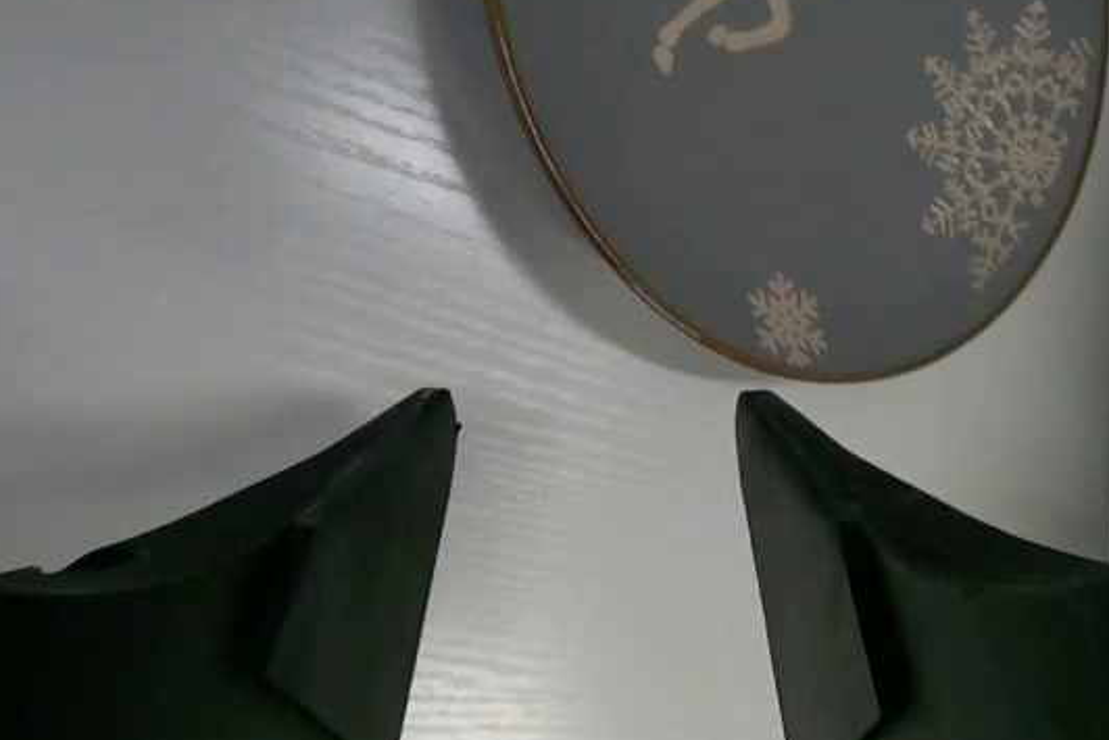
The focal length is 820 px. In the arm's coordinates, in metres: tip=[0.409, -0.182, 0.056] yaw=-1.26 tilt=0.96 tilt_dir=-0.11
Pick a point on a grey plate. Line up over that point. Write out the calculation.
Grey plate: pixel (805, 32)
Where the gripper would land: (500, 380)
Error right in the picture ≈ 0.083 m
Error up in the picture ≈ 0.088 m
Picture right, in the arm's axes = (cos(yaw), sin(yaw)) = (cos(-1.26), sin(-1.26)) = (0.306, -0.952)
Picture up, in the arm's axes = (-sin(yaw), cos(yaw)) = (0.952, 0.306)
Move = error right × picture right + error up × picture up = 0.083 × (0.306, -0.952) + 0.088 × (0.952, 0.306) = (0.109, -0.052) m
Goal = tip + move = (0.409, -0.182) + (0.109, -0.052) = (0.518, -0.234) m
Distance to move = √(0.109² + (-0.052)²) = 0.121 m
Lined up before the move (within 0.02 m)? 0.121 ≥ 0.02, so no
